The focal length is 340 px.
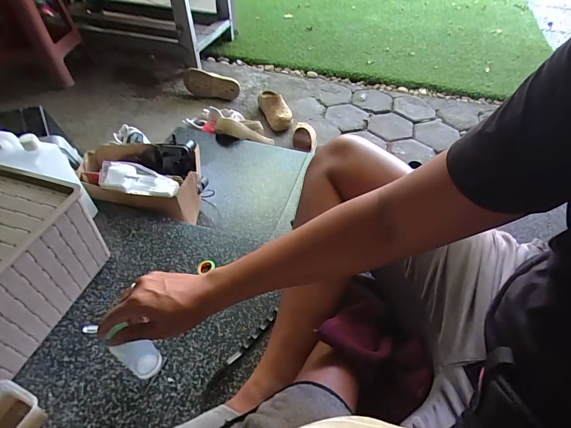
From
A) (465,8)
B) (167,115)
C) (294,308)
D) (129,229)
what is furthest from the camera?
(465,8)

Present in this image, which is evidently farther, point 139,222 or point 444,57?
point 444,57

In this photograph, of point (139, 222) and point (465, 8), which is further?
point (465, 8)

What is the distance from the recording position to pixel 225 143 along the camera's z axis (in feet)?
3.878

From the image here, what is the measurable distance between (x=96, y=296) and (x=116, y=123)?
977 mm

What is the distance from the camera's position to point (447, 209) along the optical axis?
337mm

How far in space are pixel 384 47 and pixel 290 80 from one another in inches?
22.43

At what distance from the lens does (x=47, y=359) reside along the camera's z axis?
1.865 ft

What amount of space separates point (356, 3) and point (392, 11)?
270 millimetres

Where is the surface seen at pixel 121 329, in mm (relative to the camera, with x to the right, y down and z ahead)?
(-211, 149, 445)

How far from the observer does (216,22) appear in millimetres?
2058

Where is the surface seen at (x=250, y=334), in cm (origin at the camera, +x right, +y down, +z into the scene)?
(-6.0, 20.6, 58.5)

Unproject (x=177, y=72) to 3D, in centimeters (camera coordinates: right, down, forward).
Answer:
(-58.4, -76.8, 180.9)

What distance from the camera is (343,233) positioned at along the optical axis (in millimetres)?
390

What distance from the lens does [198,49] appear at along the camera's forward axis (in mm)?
1757

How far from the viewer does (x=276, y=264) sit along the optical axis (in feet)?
1.373

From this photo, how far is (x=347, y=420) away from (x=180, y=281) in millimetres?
264

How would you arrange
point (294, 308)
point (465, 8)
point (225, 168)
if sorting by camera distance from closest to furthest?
point (294, 308) → point (225, 168) → point (465, 8)

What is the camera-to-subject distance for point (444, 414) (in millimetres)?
376

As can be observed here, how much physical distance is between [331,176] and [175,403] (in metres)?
0.423

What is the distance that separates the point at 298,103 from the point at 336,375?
4.314 feet

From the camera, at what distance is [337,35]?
1.968m

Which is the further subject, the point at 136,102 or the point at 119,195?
the point at 136,102
